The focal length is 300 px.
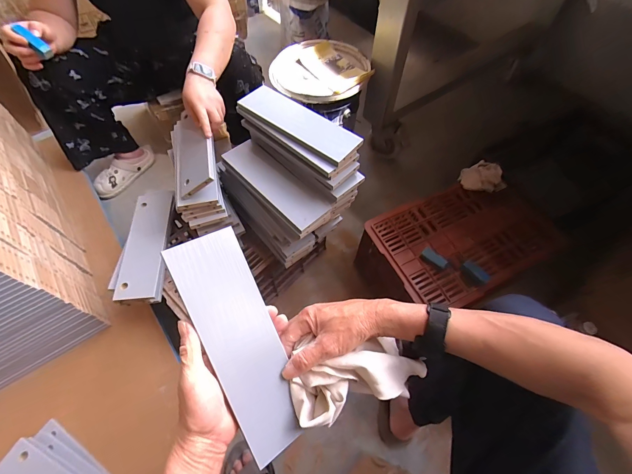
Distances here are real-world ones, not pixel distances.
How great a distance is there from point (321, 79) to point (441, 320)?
2.429 feet

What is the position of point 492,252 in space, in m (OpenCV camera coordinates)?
(0.453, 0.039, 0.777)

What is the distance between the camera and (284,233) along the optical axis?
0.64 m

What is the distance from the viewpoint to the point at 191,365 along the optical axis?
317 mm

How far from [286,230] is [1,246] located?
492 mm

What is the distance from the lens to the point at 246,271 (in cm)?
36.9

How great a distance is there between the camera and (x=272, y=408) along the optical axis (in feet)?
1.19

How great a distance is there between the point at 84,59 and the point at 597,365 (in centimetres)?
123.5

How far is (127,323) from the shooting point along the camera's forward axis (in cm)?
74.4

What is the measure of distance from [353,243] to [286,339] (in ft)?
2.22

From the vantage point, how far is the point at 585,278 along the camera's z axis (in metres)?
0.73

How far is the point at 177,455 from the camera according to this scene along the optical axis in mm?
302

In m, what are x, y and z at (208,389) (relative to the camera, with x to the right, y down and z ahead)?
(-0.115, 0.162, 0.322)

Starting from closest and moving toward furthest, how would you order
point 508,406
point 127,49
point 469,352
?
1. point 469,352
2. point 508,406
3. point 127,49

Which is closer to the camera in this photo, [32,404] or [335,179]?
[335,179]

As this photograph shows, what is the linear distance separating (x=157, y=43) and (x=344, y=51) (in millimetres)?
569

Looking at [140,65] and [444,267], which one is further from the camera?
[140,65]

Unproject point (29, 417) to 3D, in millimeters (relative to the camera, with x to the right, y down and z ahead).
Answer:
(-607, 383, 643)

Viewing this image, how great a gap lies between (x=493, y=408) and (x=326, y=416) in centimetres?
26.3

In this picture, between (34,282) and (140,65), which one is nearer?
(34,282)

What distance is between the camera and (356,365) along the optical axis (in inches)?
14.38

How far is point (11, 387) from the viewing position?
668mm

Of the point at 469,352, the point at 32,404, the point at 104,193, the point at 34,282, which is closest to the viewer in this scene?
the point at 469,352
